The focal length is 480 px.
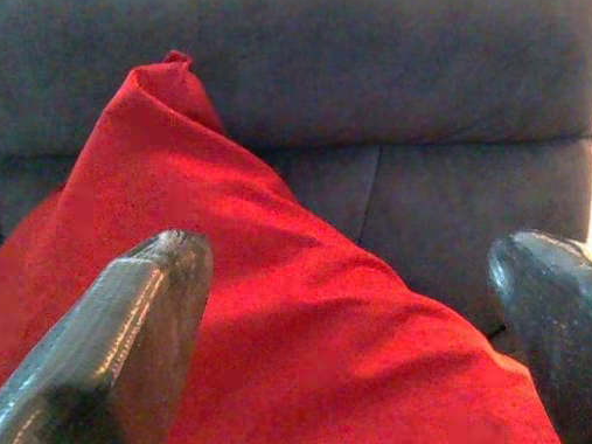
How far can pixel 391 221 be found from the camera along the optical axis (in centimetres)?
50.0

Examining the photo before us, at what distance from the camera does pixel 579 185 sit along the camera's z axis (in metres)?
0.518

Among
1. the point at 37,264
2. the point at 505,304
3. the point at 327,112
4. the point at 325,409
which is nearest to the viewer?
the point at 505,304

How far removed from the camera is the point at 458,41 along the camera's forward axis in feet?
1.492

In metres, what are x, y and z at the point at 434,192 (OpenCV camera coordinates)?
(0.150, -0.032, 0.500)

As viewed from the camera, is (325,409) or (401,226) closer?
(325,409)

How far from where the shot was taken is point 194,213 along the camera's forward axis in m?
0.411

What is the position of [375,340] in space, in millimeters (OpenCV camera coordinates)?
(65, 97, 382)

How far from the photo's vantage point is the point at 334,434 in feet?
1.209

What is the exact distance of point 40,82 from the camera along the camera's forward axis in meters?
0.473

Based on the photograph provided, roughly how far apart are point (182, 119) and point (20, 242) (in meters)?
0.197

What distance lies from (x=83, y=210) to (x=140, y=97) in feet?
0.359

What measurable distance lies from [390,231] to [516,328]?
0.416 metres

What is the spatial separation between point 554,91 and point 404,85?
166 mm

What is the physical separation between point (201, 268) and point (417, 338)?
1.058 ft

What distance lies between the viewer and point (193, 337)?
0.091 metres

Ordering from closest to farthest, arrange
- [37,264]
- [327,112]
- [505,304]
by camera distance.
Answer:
[505,304], [37,264], [327,112]

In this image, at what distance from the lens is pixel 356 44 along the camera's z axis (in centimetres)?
45.2

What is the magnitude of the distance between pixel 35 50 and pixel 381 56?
0.334 meters

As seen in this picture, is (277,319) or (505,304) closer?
(505,304)

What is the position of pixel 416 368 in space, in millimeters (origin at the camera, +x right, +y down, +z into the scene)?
(96, 117, 372)

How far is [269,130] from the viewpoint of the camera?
0.484 meters

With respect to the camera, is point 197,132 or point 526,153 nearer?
point 197,132
